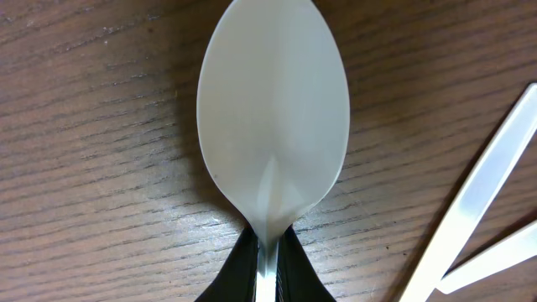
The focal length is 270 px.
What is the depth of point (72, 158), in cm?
8.4
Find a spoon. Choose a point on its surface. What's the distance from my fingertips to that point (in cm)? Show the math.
Where the fingertips would meet: pixel (265, 249), depth ≈ 9.5 cm
Spoon: pixel (273, 91), depth ≈ 6.9 cm
Ahead = object depth − fingertip depth = 6.9 − 9.5 = -2.6 cm
Right of the fingertips ≈ 0.2 cm
Down from the fingertips ≈ -5.0 cm
Straight-line distance = √(ahead² + right² + down²) = √((-2.6)² + 0.2² + (-5.0)²) = 5.6 cm
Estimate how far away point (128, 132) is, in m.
0.079
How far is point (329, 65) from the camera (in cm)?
6.6
